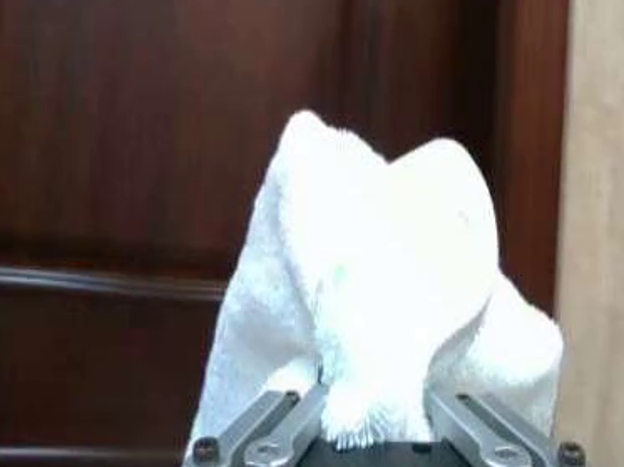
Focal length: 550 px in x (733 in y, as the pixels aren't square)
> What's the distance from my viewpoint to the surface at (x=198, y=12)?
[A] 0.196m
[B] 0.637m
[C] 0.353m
[B]
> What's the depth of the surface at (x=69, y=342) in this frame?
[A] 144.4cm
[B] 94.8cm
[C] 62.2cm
[C]
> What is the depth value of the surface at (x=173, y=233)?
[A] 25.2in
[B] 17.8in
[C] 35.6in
[A]
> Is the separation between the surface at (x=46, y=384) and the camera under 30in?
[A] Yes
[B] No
[A]
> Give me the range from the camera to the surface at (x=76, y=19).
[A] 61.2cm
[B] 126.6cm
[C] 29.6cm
[A]
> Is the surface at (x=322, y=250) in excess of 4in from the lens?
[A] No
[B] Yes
[B]
